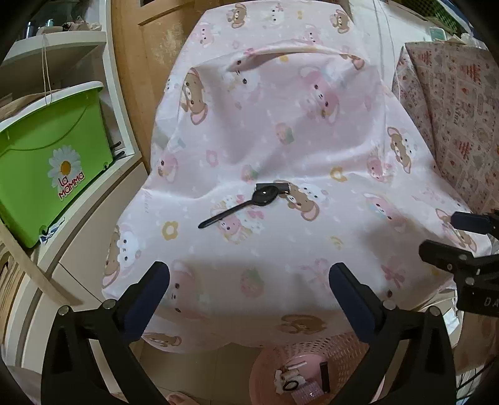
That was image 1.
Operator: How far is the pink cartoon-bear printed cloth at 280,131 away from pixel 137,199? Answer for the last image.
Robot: About 236 mm.
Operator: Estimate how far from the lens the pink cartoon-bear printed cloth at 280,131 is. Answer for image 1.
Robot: About 254 mm.
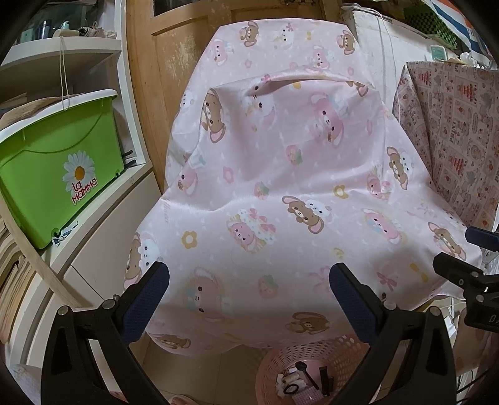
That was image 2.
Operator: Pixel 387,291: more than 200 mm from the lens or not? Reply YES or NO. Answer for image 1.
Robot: NO.
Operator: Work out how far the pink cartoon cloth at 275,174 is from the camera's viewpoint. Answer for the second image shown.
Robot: About 311 mm.
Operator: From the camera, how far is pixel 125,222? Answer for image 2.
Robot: About 455 mm.
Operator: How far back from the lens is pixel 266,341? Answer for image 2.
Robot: About 225 mm.
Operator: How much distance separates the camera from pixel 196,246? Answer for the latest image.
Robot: About 254 mm.
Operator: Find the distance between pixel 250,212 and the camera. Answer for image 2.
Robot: About 306 mm.
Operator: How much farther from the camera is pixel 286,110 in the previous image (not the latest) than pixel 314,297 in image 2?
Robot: 65 mm.
